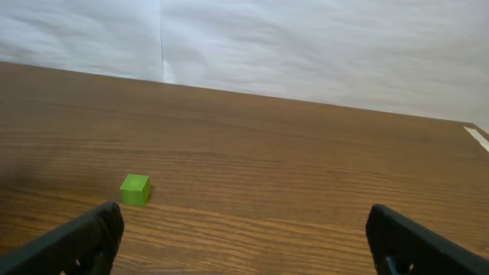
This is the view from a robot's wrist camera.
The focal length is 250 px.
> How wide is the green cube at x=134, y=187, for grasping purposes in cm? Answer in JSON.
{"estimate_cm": 3.4}
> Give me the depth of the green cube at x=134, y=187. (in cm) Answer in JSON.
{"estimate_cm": 30.2}
